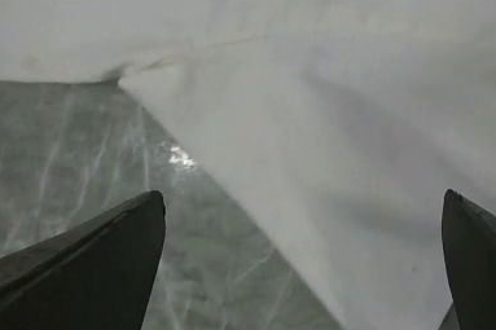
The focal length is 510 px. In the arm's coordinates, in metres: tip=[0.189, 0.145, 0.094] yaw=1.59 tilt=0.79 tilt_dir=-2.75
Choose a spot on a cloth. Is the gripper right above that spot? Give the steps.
Cloth: pixel (369, 23)
Going straight down, the gripper lands at: (375, 156)
Gap right in the picture ≈ -0.004 m
Gap up in the picture ≈ 0.058 m
Picture right, in the arm's axes = (cos(yaw), sin(yaw)) = (cos(1.59), sin(1.59)) = (-0.019, 1.000)
Picture up, in the arm's axes = (-sin(yaw), cos(yaw)) = (-1.000, -0.019)
Move = gap right × picture right + gap up × picture up = -0.004 × (-0.019, 1.000) + 0.058 × (-1.000, -0.019) = (-0.058, -0.005) m
Goal = tip + move = (0.189, 0.145) + (-0.058, -0.005) = (0.131, 0.140) m
Distance to move = √((-0.058)² + (-0.005)²) = 0.058 m
Lined up (within 0.02 m)? 0.058 ≥ 0.02, so no
